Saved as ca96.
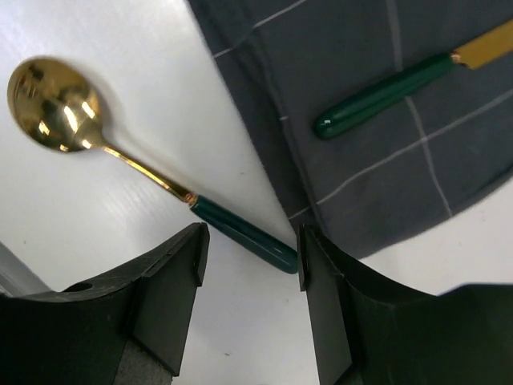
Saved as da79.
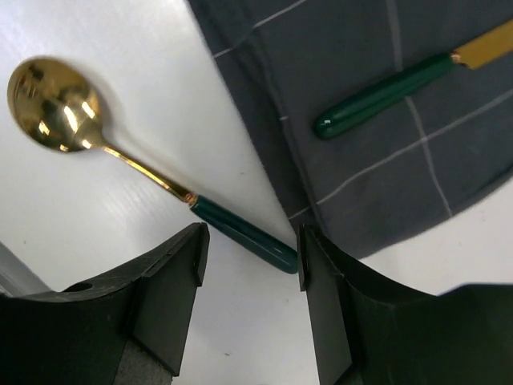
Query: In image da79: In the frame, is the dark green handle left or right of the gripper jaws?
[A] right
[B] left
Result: A
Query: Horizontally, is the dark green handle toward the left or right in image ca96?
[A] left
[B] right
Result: B
